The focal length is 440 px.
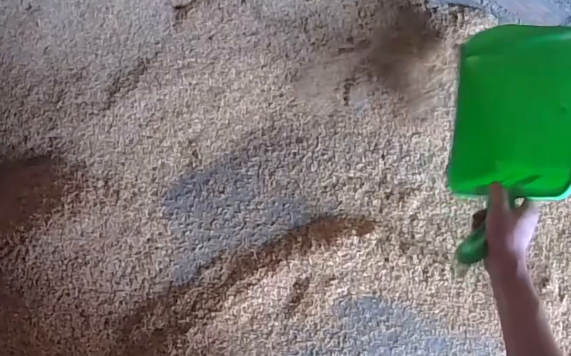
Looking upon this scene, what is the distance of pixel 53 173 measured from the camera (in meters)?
0.63

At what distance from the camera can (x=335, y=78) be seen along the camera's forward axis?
0.82 meters

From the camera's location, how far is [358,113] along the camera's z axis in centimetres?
82.6

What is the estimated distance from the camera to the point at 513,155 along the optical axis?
0.69 meters

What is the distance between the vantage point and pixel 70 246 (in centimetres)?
57.8

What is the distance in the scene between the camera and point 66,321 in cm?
54.7

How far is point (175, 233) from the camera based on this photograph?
680 mm

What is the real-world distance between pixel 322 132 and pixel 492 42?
0.35 metres

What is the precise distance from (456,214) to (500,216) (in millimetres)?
277

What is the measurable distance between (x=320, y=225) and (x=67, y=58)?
0.53 meters

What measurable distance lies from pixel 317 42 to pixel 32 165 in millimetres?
551

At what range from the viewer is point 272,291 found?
25.68 inches

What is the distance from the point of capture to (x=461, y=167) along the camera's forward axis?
687 mm

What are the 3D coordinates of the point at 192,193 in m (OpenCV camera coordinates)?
(-0.154, 0.024, 0.717)

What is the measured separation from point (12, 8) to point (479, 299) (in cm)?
96.8

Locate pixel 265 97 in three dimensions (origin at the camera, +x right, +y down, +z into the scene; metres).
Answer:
(-0.036, -0.148, 0.799)

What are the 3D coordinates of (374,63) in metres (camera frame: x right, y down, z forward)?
(0.168, -0.224, 0.808)

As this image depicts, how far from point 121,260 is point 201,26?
42.6 cm
